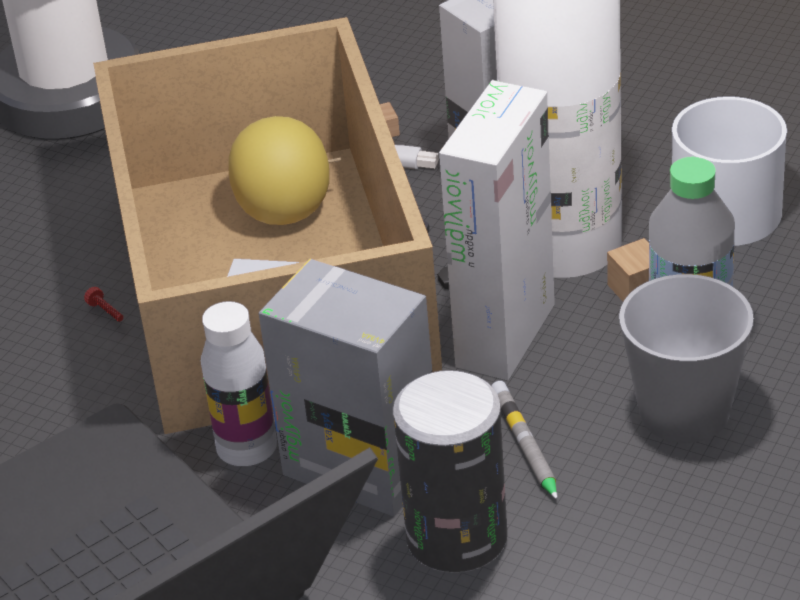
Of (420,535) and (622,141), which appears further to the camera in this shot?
(622,141)

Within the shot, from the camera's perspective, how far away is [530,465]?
4.667 ft

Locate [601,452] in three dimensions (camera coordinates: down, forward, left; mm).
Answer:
(103, 1435, -136)

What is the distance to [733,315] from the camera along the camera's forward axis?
4.681 ft

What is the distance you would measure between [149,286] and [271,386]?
110 mm

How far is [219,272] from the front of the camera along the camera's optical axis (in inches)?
63.38

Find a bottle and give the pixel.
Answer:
(237, 387)

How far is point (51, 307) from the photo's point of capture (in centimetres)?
159.7

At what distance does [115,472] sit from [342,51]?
0.398 m

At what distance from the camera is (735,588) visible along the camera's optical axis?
4.375ft

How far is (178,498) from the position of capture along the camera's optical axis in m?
1.414

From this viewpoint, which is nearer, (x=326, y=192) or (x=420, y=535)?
(x=420, y=535)

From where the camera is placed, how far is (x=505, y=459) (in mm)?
1437

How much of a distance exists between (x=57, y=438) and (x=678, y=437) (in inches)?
16.81

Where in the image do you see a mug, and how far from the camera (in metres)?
(738, 140), 1.628 metres

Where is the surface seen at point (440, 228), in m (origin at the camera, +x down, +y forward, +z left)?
(-0.055, 1.636, -0.031)

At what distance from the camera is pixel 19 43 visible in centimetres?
174.4

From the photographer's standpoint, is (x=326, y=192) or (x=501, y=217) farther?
(x=326, y=192)

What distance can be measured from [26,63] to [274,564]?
2.201 ft
